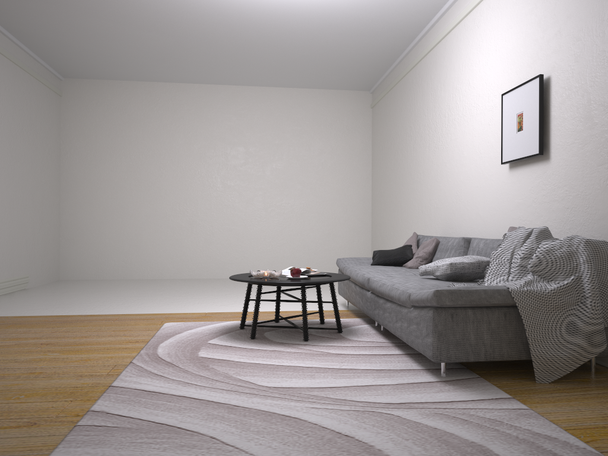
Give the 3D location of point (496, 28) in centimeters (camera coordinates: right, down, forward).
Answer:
(148, -173, 455)

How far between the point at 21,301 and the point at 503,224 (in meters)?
5.16

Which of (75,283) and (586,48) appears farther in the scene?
(75,283)

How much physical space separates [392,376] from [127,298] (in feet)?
14.0

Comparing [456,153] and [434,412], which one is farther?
[456,153]

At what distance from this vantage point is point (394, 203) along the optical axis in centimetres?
767

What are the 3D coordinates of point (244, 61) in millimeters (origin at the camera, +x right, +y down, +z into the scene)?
(-1153, -2385, 7507)

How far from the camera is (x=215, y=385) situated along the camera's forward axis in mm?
2683

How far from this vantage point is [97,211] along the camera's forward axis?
8.45m

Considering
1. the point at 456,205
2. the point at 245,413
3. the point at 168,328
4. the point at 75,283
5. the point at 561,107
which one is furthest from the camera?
the point at 75,283

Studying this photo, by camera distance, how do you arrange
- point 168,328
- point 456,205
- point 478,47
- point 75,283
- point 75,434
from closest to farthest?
point 75,434 < point 168,328 < point 478,47 < point 456,205 < point 75,283

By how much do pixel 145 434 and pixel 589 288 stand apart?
2285 mm

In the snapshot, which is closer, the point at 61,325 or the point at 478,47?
the point at 61,325

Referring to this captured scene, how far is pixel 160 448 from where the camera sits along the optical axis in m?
1.91

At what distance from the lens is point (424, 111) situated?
640cm

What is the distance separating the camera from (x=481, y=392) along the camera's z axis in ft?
8.48

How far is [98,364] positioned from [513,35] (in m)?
3.88

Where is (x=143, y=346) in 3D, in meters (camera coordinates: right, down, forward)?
(-1.24, 0.81, 3.61)

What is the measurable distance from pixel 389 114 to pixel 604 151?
500 cm

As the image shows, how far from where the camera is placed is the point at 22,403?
2.42m

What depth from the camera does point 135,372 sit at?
291 cm

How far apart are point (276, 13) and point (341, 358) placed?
416cm

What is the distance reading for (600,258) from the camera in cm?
290
